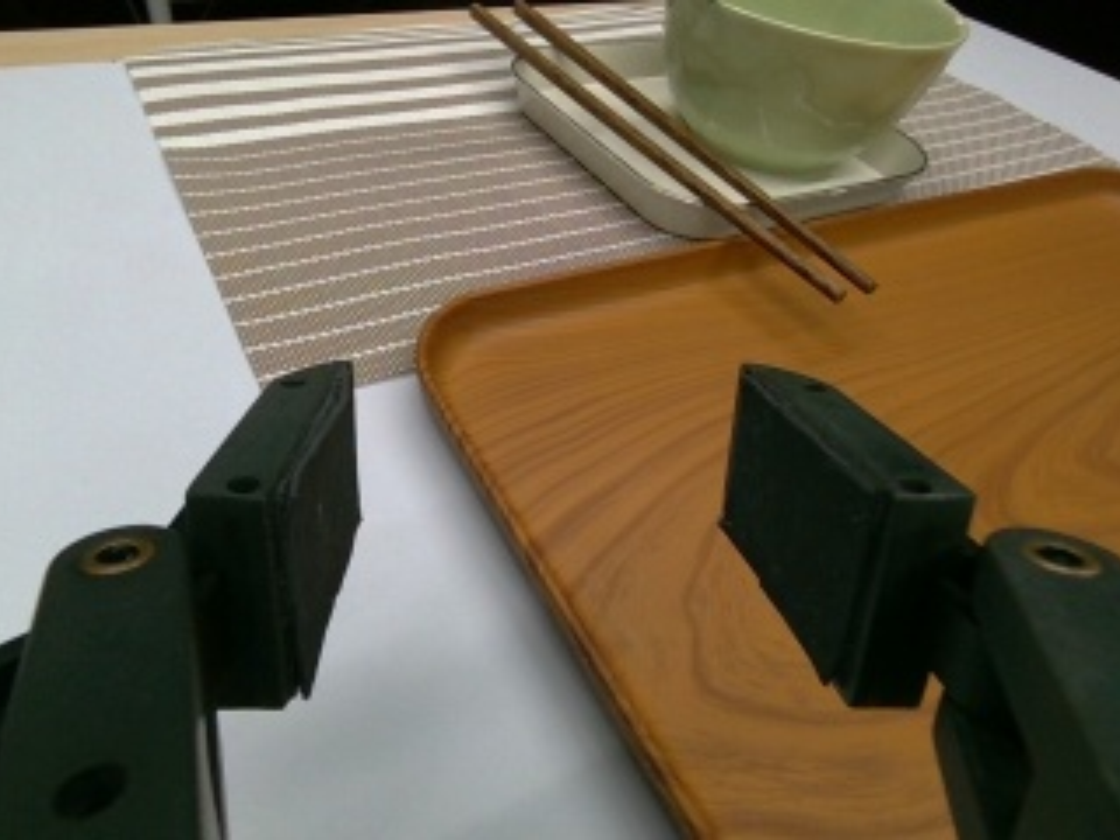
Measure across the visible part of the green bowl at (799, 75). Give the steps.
Physical size ≈ 10.0 cm
Opposite edges: (670, 87), (929, 87)
Size in pixels = 929 − 670 = 259 px
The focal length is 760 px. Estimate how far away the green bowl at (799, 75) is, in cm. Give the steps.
Distance from the camera = focal length × physical size ÷ size in pixels = 760 × 10.0 ÷ 259 = 29.3 cm
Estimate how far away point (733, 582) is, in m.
0.18
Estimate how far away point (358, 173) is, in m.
0.30
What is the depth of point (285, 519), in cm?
7.6
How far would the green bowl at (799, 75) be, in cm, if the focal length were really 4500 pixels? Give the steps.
Distance from the camera = focal length × physical size ÷ size in pixels = 4500 × 10.0 ÷ 259 = 173.7 cm
